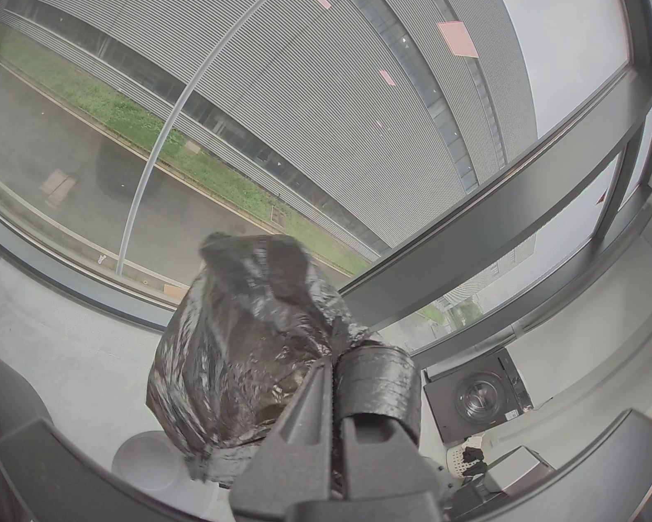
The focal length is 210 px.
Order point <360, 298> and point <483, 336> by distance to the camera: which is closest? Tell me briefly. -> Point <360, 298>, it seems.
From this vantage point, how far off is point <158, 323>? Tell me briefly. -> Somewhere near 0.554 meters.
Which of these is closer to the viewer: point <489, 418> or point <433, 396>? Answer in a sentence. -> I'd say point <489, 418>.
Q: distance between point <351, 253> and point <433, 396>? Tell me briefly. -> Approximately 1.777 meters.
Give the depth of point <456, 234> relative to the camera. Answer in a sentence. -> The depth is 0.507 meters.
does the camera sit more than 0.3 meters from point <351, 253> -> yes
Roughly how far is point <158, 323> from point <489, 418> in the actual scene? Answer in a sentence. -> It's about 2.173 meters.
